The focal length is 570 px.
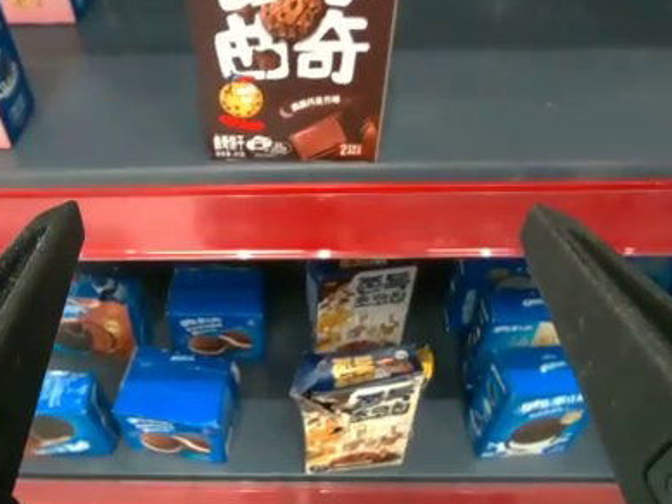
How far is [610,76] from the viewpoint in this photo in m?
0.359

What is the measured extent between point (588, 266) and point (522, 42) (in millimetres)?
312

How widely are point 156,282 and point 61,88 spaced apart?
14.76 inches

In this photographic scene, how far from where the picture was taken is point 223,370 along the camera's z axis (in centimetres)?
53.6

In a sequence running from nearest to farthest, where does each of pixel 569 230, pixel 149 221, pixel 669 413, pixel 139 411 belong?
1. pixel 669 413
2. pixel 569 230
3. pixel 149 221
4. pixel 139 411

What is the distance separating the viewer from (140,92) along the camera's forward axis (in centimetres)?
29.9

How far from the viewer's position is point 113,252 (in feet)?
0.827

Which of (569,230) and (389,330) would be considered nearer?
(569,230)

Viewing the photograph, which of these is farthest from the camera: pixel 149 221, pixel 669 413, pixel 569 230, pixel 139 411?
pixel 139 411

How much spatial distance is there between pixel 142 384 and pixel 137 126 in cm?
31.9

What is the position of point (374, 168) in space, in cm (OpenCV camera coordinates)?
(1.6, -3.7, 25.7)

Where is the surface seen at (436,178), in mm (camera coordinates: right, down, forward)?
(42, -32, 254)

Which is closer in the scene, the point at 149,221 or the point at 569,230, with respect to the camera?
the point at 569,230

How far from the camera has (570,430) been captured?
0.575m

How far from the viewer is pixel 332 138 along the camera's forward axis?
0.253 m

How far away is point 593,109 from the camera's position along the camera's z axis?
331 millimetres

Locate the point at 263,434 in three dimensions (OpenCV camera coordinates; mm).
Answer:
(-75, 187, 574)

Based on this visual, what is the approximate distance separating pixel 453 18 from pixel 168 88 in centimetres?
20.3

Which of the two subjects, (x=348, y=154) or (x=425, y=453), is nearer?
(x=348, y=154)

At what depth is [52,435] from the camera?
0.501 meters

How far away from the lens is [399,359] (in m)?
0.502

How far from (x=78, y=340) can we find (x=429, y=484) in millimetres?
400

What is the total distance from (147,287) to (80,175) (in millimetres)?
415
